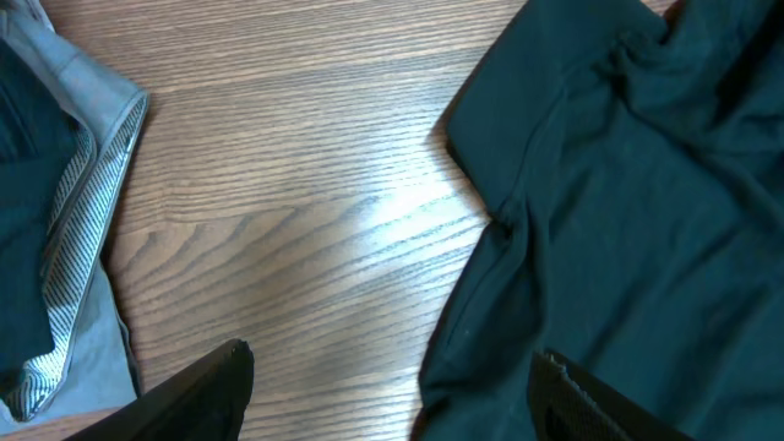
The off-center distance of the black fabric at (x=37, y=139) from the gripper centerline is 0.158 metres left.
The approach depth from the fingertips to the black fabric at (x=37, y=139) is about 0.102 metres.
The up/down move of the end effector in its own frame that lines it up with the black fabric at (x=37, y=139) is 0.028 metres up.
